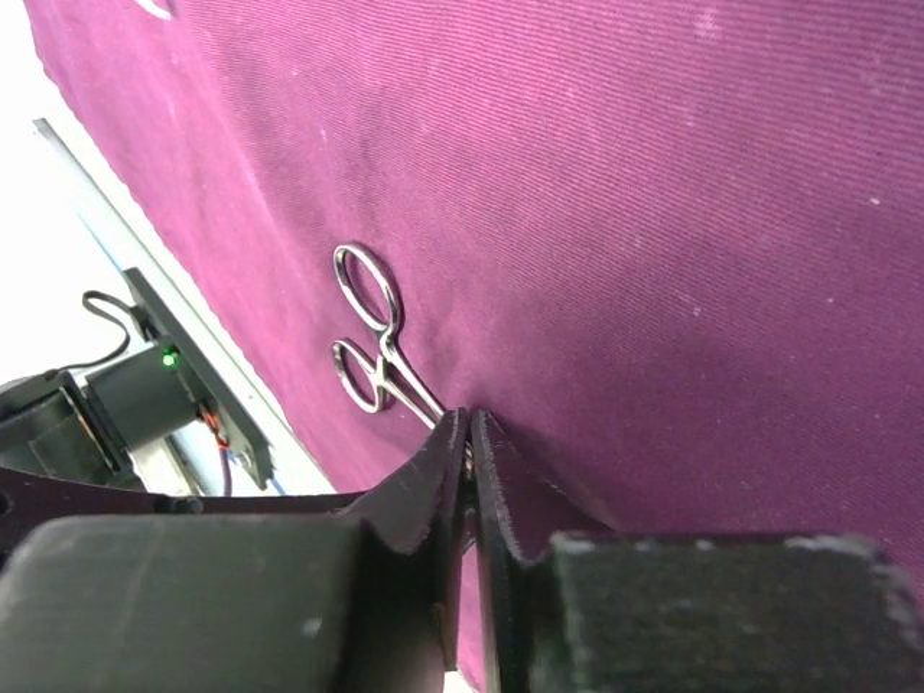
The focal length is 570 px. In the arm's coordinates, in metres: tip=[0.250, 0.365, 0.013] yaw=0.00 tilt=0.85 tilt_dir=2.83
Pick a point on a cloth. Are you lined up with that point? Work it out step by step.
Cloth: at (643, 212)
Where the gripper would land, going straight down: (468, 423)
Offset right in the image: about 0.039 m
Offset up in the image: about 0.071 m
Image right, in the arm's axes = (cos(yaw), sin(yaw)) = (cos(0.00), sin(0.00)) = (1.000, 0.000)
Image up, in the arm's axes = (-sin(yaw), cos(yaw)) = (0.000, 1.000)
Move = offset right * image right + offset up * image up = 0.039 * (1.000, 0.000) + 0.071 * (0.000, 1.000) = (0.039, 0.071) m
Target = tip + move = (0.250, 0.365) + (0.039, 0.071) = (0.289, 0.436) m
Distance to move = sqrt(0.039^2 + 0.071^2) = 0.081 m
Lined up (within 0.02 m)? 0.081 >= 0.02, so no
